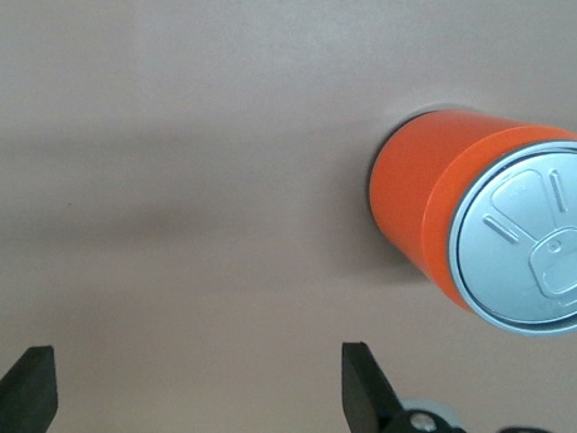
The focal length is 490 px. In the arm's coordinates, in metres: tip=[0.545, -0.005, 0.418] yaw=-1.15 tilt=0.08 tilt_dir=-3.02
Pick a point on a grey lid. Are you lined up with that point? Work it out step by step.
Grey lid: pixel (538, 241)
Where the gripper would land: (226, 155)
Error right in the image ≈ 0.254 m
Error up in the image ≈ -0.040 m
Image right, in the arm's axes = (cos(yaw), sin(yaw)) = (cos(-1.15), sin(-1.15)) = (0.408, -0.913)
Image up, in the arm's axes = (-sin(yaw), cos(yaw)) = (0.913, 0.408)
Move = error right × image right + error up × image up = 0.254 × (0.408, -0.913) + (-0.040) × (0.913, 0.408) = (0.067, -0.248) m
Goal = tip + move = (0.545, -0.005) + (0.067, -0.248) = (0.612, -0.253) m
Length of the move = √(0.067² + (-0.248)²) = 0.257 m
Lined up (within 0.02 m)? 0.257 ≥ 0.02, so no
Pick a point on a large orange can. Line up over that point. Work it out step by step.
Large orange can: pixel (508, 210)
Where the gripper would land: (226, 155)
Error right in the image ≈ 0.227 m
Error up in the image ≈ -0.014 m
Image right, in the arm's axes = (cos(yaw), sin(yaw)) = (cos(-1.15), sin(-1.15)) = (0.408, -0.913)
Image up, in the arm's axes = (-sin(yaw), cos(yaw)) = (0.913, 0.408)
Move = error right × image right + error up × image up = 0.227 × (0.408, -0.913) + (-0.014) × (0.913, 0.408) = (0.080, -0.213) m
Goal = tip + move = (0.545, -0.005) + (0.080, -0.213) = (0.625, -0.218) m
Length of the move = √(0.080² + (-0.213)²) = 0.228 m
Lined up before moving (within 0.02 m)? 0.228 ≥ 0.02, so no
